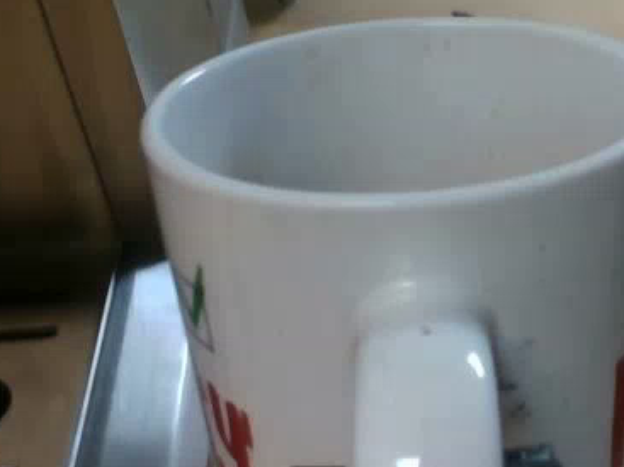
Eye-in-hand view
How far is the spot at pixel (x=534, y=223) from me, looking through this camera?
0.129 m
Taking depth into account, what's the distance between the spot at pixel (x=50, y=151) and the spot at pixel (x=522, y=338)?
0.195 m
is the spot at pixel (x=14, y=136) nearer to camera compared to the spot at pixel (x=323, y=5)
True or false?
true
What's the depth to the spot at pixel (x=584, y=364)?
0.143 m
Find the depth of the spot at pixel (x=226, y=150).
0.177 m
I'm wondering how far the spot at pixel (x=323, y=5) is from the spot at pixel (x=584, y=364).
0.408 m
